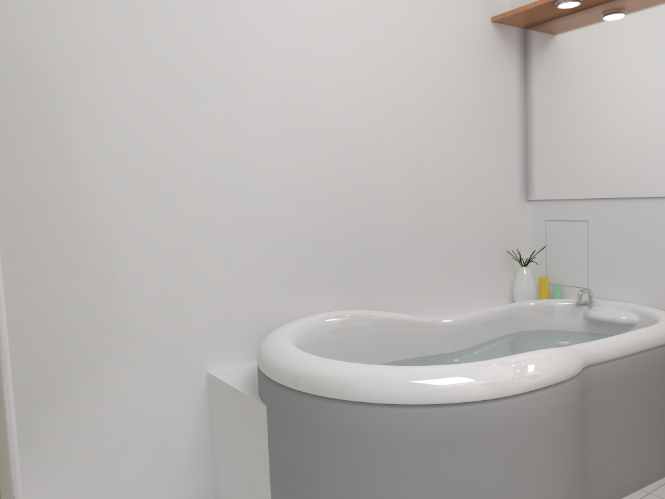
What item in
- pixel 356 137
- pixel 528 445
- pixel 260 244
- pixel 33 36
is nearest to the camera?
pixel 528 445

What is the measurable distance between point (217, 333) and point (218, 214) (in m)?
0.43

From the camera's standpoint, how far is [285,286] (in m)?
2.24

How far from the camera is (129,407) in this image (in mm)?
1926

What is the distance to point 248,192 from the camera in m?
2.14

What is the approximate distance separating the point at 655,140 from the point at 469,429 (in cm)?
177

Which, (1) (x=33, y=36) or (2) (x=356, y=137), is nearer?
(1) (x=33, y=36)

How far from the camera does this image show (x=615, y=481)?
2.00 m

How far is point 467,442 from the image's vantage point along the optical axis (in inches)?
55.9

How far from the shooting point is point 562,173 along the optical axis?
287 cm

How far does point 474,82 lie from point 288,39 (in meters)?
1.04

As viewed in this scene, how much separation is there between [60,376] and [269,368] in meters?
0.68

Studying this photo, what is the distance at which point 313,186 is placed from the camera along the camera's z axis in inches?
90.4

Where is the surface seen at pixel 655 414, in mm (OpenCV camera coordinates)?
(1181, 604, 2105)

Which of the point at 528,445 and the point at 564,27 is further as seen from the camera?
the point at 564,27

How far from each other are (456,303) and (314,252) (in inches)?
33.9

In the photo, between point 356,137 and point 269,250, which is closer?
point 269,250

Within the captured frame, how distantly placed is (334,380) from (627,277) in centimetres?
180

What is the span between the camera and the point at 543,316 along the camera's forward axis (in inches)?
108

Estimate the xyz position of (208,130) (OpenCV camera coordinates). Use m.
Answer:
(-0.44, -0.42, 2.03)

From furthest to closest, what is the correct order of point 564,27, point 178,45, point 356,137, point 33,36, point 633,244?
1. point 564,27
2. point 633,244
3. point 356,137
4. point 178,45
5. point 33,36

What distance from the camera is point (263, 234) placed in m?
2.18

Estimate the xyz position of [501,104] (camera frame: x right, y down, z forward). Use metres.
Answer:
(0.85, -0.73, 2.91)
